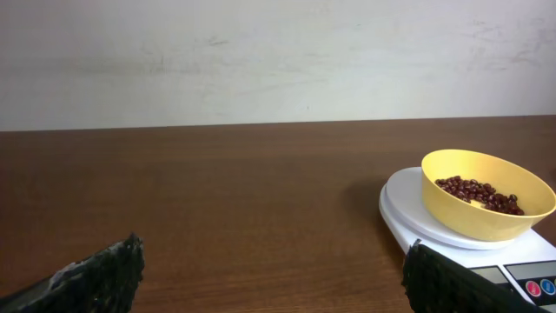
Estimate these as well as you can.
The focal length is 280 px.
What's the z-distance of point (473,138) from the camera?
57.0 centimetres.
Is point (237,194) farther from the camera than the scale located at (401,207), or is it the other way around? If it isn't there, say "null".
Point (237,194).
